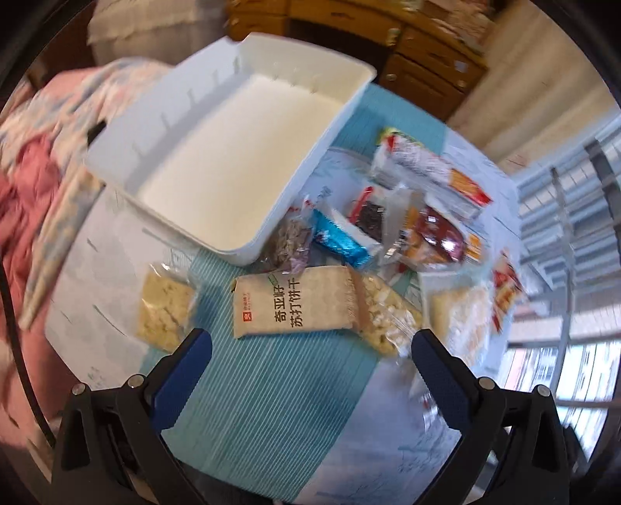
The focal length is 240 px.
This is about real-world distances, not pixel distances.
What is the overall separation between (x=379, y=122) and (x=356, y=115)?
0.135ft

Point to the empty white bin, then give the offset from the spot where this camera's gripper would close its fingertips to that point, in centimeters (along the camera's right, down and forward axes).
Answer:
[233,155], offset (-10.5, -18.7, 17.2)

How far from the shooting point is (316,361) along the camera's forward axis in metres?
0.26

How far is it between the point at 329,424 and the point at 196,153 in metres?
0.41

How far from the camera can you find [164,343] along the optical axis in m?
0.21

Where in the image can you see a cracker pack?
(295, 303)

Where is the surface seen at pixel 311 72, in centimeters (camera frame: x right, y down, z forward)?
(0.7, -32.7, 31.3)

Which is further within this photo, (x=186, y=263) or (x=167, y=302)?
(x=186, y=263)

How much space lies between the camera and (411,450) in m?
0.24

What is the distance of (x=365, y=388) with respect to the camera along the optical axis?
25.5cm

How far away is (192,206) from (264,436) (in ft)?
0.99

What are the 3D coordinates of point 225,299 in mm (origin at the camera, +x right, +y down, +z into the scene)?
(-95, 42, 263)

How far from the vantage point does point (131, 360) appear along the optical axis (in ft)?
0.73

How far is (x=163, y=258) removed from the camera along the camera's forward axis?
0.27m

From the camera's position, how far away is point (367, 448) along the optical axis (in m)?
0.23

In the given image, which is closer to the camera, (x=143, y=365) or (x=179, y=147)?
(x=143, y=365)

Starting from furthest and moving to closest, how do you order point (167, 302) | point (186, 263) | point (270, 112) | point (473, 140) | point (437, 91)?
point (437, 91)
point (473, 140)
point (270, 112)
point (186, 263)
point (167, 302)

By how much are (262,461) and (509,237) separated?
1.835 ft

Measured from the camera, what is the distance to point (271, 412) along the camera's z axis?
238 millimetres
